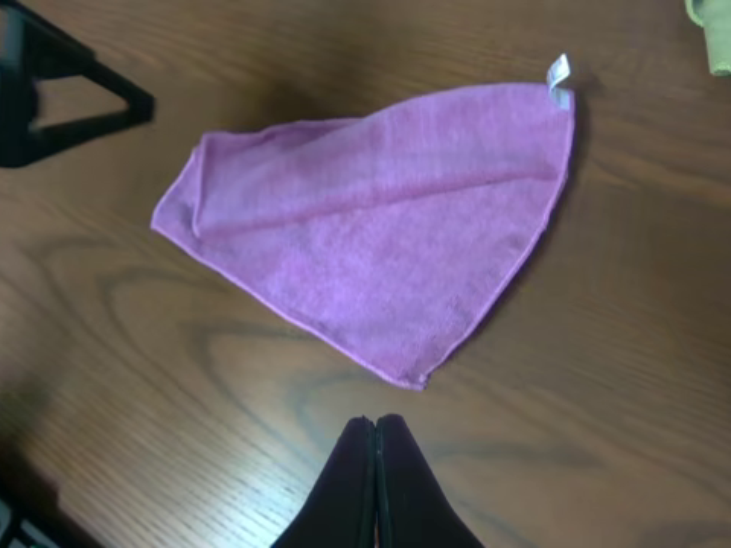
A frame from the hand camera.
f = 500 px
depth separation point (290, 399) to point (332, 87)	8.1 cm
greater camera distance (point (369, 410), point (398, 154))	Point (398, 154)
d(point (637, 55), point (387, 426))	39.9 cm
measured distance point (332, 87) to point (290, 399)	26.9 cm
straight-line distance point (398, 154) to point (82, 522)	36.9 cm
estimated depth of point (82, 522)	36.7 cm
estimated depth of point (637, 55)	37.0 cm
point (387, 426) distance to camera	8.6 cm
